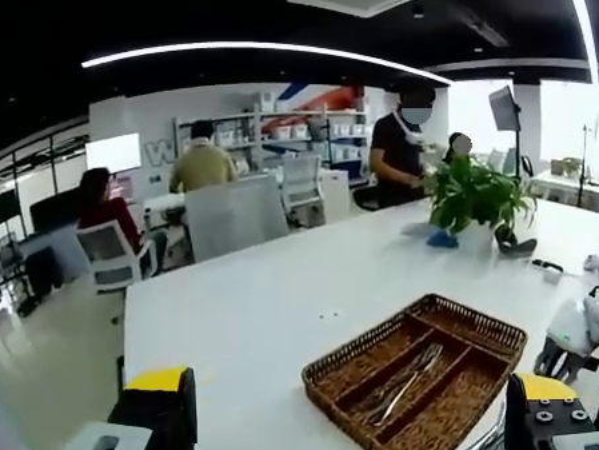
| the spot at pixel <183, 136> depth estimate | 419.2 cm |
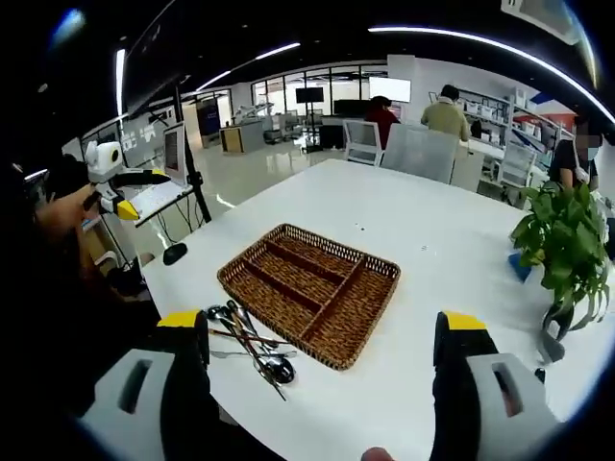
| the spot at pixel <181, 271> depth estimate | 50.0 cm |
